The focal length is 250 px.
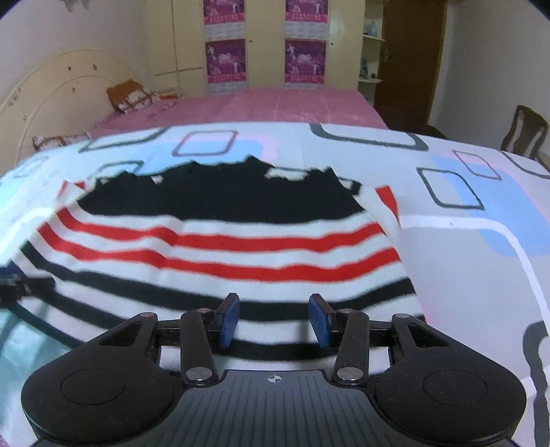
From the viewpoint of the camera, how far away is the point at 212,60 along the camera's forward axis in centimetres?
200.3

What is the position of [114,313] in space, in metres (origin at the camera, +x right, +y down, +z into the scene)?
(-0.129, 0.062, 0.174)

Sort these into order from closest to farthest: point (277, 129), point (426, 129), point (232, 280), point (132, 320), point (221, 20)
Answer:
point (132, 320) → point (232, 280) → point (277, 129) → point (221, 20) → point (426, 129)

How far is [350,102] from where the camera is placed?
1473mm

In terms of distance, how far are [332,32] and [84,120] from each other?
2.208 m

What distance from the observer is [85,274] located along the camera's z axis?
19.9 cm

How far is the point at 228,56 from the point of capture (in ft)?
6.507

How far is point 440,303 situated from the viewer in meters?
0.197

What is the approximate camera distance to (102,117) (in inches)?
55.58

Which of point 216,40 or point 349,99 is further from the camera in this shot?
point 216,40

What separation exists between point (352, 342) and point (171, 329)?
0.202 feet

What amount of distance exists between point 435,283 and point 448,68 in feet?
11.552

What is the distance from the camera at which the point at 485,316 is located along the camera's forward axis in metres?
0.179

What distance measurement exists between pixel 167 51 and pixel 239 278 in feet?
8.901

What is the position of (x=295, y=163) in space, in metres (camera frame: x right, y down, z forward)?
(0.032, -0.110, 0.373)

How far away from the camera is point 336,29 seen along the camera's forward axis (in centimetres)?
176.8

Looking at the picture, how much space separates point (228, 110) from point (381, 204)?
1.323 m

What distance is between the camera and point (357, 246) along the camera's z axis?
23.1cm

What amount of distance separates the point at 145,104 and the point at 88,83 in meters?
0.535

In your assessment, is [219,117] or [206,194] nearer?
[206,194]

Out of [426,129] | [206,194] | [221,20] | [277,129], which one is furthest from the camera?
[426,129]

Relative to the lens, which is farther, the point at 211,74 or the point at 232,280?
the point at 211,74

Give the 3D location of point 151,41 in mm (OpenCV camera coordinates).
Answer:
(-1219, -1949, 1770)
